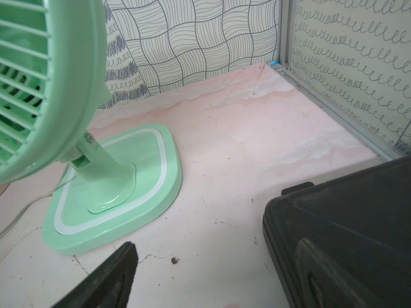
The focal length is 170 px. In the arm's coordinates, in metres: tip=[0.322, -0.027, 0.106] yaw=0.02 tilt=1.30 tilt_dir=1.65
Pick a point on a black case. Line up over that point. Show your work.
Black case: at (383, 226)
Going straight down, the gripper lands at: (235, 290)
Offset right in the picture: about 0.105 m
Offset up in the picture: about 0.016 m
Picture right, in the arm's axes = (cos(yaw), sin(yaw)) = (cos(0.02), sin(0.02)) = (1.000, 0.020)
Picture up, in the arm's axes = (-sin(yaw), cos(yaw)) = (-0.020, 1.000)
Move = offset right * picture right + offset up * picture up = 0.105 * (1.000, 0.020) + 0.016 * (-0.020, 1.000) = (0.105, 0.018) m
Target = tip + move = (0.322, -0.027) + (0.105, 0.018) = (0.427, -0.009) m
Length of the move = sqrt(0.105^2 + 0.018^2) = 0.107 m
Lined up already (within 0.02 m)? 0.107 >= 0.02, so no
